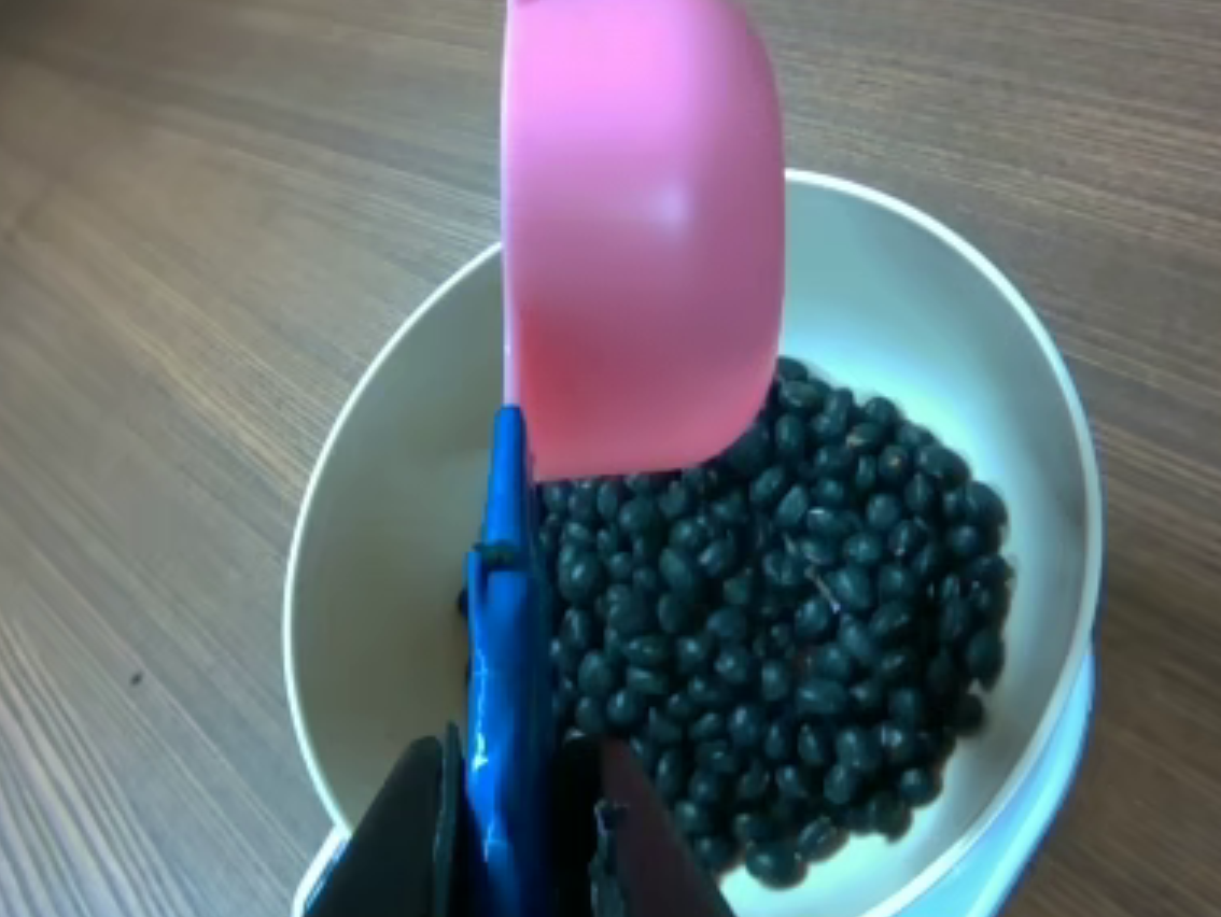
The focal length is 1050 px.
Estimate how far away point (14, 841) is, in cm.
39.2
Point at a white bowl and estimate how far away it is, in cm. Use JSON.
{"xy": [909, 318], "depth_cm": 22.5}
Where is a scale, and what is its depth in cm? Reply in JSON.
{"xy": [960, 905], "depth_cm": 21.9}
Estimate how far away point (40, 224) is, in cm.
59.2
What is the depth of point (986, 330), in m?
0.200
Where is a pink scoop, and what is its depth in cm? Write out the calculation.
Position in the image: (644, 117)
Edges: (502, 221), (783, 221)
Apparent span = 783 - 502 = 281 px
Real span ≈ 3.6 cm
Distance = focal length × real span / apparent span = 1050 × 3.6 / 281 = 13.5 cm
